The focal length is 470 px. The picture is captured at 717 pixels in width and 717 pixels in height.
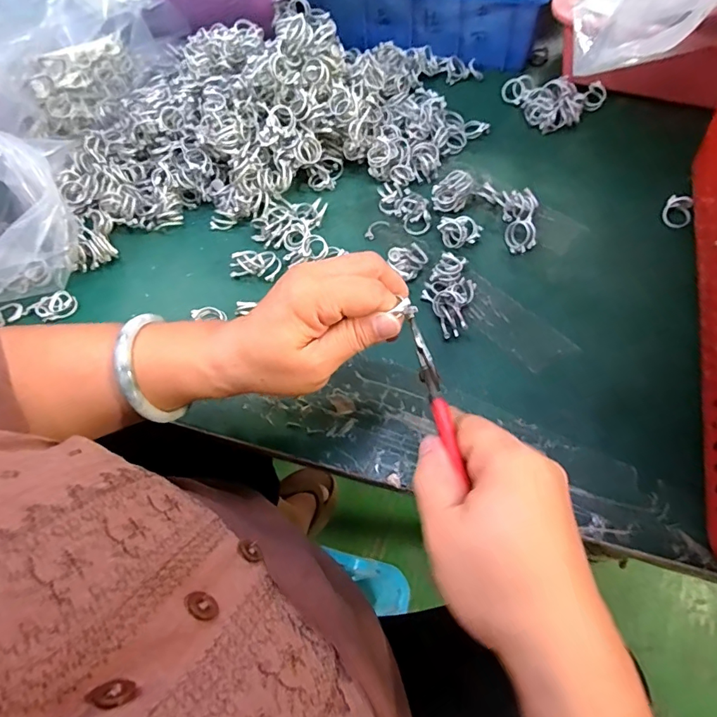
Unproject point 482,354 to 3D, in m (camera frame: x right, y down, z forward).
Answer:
(0.097, -0.003, 0.365)

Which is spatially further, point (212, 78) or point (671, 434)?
point (212, 78)

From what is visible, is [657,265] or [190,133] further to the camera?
[190,133]

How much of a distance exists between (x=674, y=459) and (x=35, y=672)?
0.36m

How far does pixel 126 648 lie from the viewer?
16.3 centimetres

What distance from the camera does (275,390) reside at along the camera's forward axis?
266mm

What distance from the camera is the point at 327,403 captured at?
35.8 cm

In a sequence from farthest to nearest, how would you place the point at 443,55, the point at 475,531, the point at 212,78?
the point at 443,55 → the point at 212,78 → the point at 475,531

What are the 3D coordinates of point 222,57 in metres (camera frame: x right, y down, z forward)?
(-0.132, -0.293, 0.452)

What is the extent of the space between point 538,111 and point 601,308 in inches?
9.38

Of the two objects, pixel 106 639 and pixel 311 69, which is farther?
pixel 311 69

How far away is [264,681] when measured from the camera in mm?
172

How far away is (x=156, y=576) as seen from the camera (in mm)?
185

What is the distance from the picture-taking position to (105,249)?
1.418 feet

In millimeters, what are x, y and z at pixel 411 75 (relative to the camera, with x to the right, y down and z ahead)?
(59, -319, 523)

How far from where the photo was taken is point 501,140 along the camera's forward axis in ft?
1.61

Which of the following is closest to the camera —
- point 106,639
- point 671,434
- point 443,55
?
point 106,639

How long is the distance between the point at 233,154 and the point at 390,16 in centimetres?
27.3

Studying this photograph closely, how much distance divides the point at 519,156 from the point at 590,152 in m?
0.07

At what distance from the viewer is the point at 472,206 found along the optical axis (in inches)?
17.70

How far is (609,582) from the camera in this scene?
0.88m

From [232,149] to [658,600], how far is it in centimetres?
103.6

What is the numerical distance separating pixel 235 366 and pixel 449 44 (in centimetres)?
49.3
